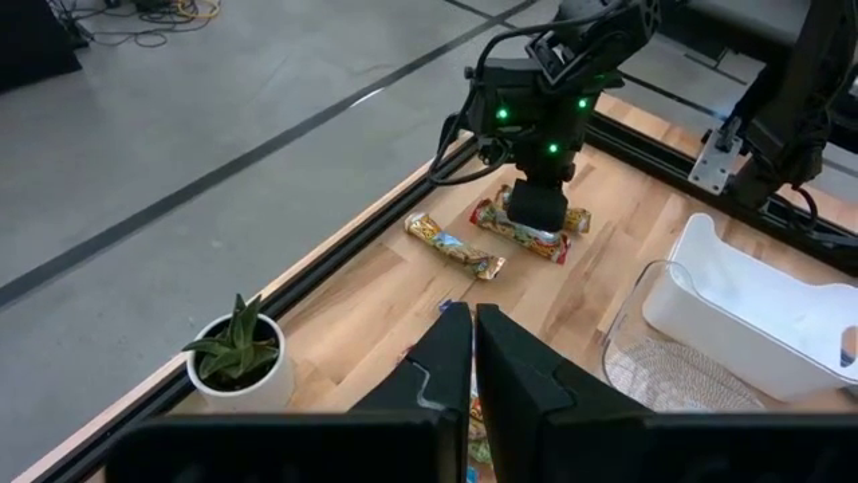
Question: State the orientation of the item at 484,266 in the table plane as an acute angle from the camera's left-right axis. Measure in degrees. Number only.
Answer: 37

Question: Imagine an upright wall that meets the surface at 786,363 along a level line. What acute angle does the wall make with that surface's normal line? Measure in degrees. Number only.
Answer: 89

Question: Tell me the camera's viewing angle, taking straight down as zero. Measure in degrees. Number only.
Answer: 40

